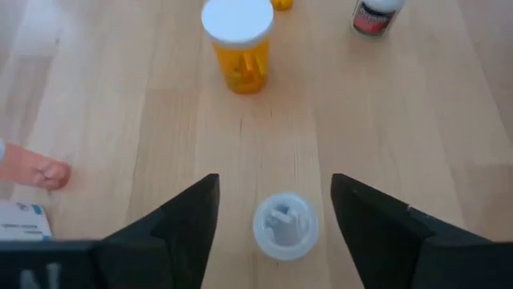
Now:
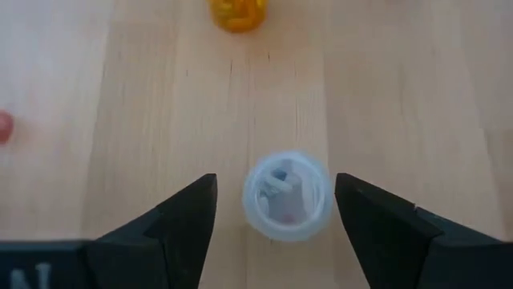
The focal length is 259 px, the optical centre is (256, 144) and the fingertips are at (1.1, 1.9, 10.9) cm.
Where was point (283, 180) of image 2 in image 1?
[284, 213]
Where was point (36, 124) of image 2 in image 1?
[87, 172]
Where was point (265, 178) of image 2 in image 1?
[270, 212]
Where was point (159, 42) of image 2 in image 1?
[184, 103]
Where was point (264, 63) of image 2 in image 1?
[268, 119]
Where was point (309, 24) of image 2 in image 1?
[303, 87]
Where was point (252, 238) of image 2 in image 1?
[261, 262]
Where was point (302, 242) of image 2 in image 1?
[300, 259]
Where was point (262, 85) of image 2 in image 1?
[266, 137]
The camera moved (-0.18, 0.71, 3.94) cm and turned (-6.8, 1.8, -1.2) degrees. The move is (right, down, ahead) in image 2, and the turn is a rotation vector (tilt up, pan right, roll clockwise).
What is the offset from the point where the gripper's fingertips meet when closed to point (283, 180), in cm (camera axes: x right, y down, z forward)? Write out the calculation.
Match in image 1: (284, 213)
Lens distortion: small
Without the rotation = (284, 213) rotated by (6.8, -1.8, 1.2) degrees = (274, 181)
Disparity in x = 274 - 283 = -9 px, too small to triangulate
Estimated depth ~ 10.4 cm
Right of the camera = (x - centre x) * depth / focal length = (283 - 256) * 10.4 / 259 = 1.1 cm
Down from the camera = (y - centre y) * depth / focal length = (180 - 144) * 10.4 / 259 = 1.4 cm
Offset = (right, down, depth) - fingertips = (1.1, 1.4, 10.4) - (1.1, 1.9, 10.9) = (0.0, -0.5, -0.5) cm
Between the fingers? yes
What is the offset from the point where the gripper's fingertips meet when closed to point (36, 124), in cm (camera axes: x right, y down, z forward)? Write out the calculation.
Match in image 1: (87, 172)
Lens distortion: small
Without the rotation = (87, 172) rotated by (6.8, -1.8, 1.2) degrees = (76, 138)
Disparity in x = 76 - 36 = 40 px
Pixels from centre = 76 - 256 = -180 px
Depth = (focal length * move right - pixels from centre * move ahead) / disparity = (259 * (-0.18) - (-180) * 3.94) / 40 = (-46.62 - (-709.2)) / 40 = 662.58 / 40 = 16.6 cm
Right of the camera ~ -14.3 cm
Down from the camera ~ -1.3 cm
Offset = (right, down, depth) - fingertips = (-14.3, -1.3, 16.6) - (1.1, 1.9, 10.9) = (-15.4, -3.2, 5.7) cm
Between the fingers? no
